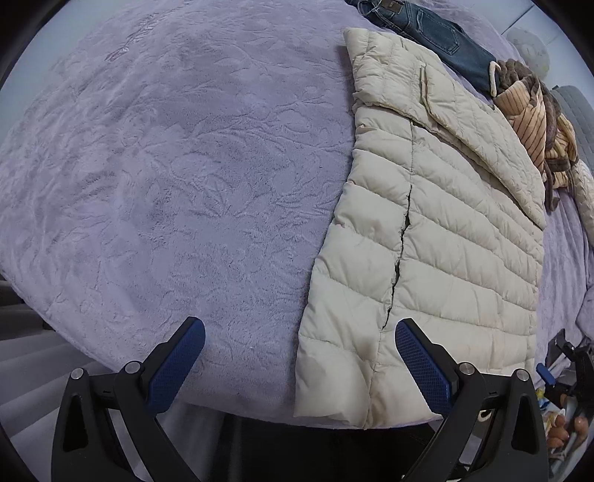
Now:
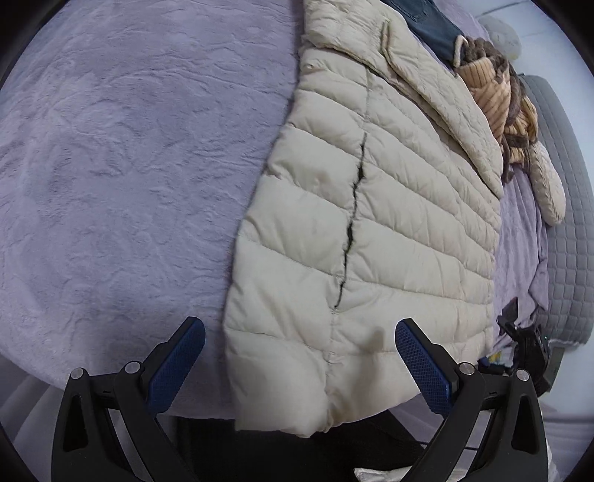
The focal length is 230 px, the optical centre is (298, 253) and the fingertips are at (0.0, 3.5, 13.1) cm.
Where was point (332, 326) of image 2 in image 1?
[379, 342]
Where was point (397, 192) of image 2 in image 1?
[437, 235]
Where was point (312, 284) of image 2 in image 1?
[365, 308]
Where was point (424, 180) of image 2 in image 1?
[463, 222]
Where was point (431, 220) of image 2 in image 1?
[469, 257]
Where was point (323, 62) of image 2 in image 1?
[373, 120]
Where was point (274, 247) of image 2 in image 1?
[339, 280]
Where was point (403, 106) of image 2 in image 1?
[444, 153]
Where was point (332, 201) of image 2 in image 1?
[384, 244]
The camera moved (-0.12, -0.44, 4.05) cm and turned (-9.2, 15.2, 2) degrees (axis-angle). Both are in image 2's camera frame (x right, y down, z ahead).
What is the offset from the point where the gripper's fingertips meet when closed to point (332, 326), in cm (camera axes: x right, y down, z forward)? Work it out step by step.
Same point in image 1: (379, 342)
Lens distortion: too large to triangulate
Estimated depth: about 11.9 cm
Right of the camera: about 1.8 cm
Down from the camera: about 4.0 cm
From the fingertips = (right, down, depth) - fingertips = (1.8, 4.0, 11.9) - (0.0, 3.5, 13.1) = (1.8, 0.5, -1.2) cm
Would the fingertips close on that exact spot? yes
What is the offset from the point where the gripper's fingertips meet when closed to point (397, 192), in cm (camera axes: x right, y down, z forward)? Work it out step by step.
Same point in image 1: (437, 235)
Lens distortion: too large to triangulate
Estimated depth: about 14.9 cm
Right of the camera: about 7.0 cm
Down from the camera: about -4.4 cm
From the fingertips = (right, down, depth) - fingertips = (7.0, -4.4, 14.9) - (0.0, 3.5, 13.1) = (7.0, -7.9, 1.8) cm
Would the fingertips close on that exact spot? no
